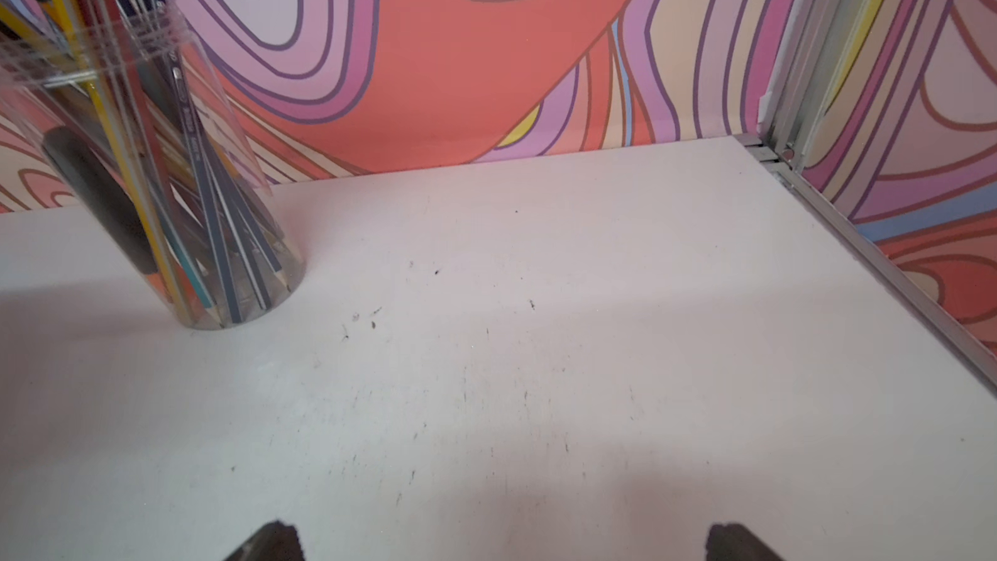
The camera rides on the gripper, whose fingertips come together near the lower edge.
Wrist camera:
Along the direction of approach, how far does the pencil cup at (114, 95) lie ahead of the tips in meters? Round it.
About 0.14 m.

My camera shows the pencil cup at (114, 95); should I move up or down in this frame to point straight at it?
Up.

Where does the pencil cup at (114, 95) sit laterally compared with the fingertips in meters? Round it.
0.18 m left.

